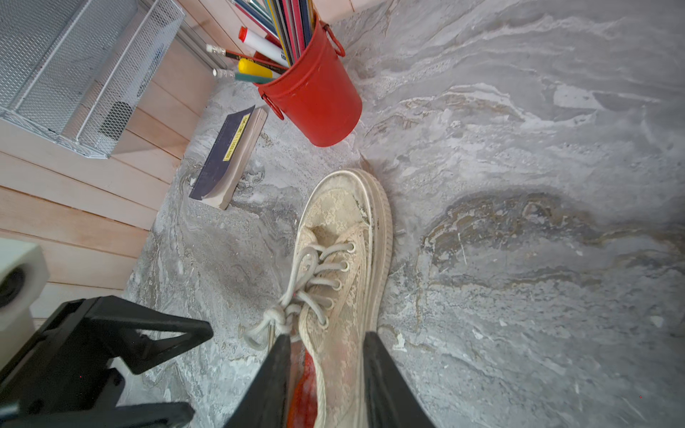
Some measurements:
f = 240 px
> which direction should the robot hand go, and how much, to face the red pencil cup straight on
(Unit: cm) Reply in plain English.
1.8 cm left and 7.7 cm up in the gripper frame.
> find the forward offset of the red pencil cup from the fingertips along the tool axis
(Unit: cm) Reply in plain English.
Roughly 23.4 cm ahead of the tips.
